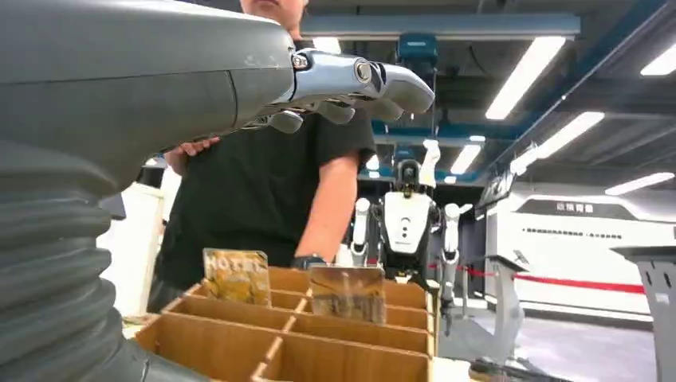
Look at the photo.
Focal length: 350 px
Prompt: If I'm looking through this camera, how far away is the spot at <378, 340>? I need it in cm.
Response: approx. 23.3 cm

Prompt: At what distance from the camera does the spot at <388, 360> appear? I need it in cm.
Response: approx. 20.8 cm

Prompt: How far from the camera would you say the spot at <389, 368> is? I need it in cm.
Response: approx. 20.7 cm

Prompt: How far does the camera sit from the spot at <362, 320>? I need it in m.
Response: approx. 0.240 m

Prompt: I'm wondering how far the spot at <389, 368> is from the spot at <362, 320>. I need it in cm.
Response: approx. 4.0 cm

